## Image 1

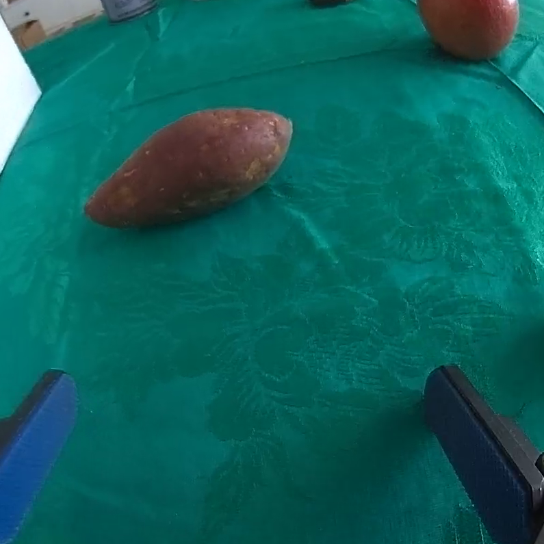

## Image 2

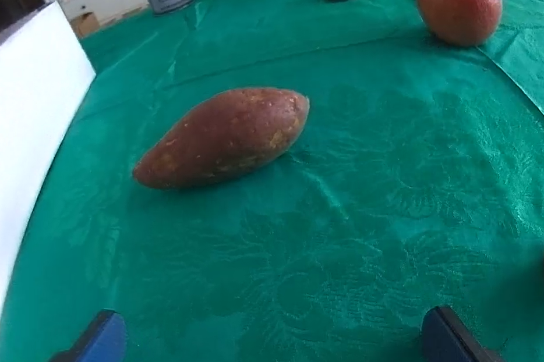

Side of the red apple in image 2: right.
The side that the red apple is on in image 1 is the right.
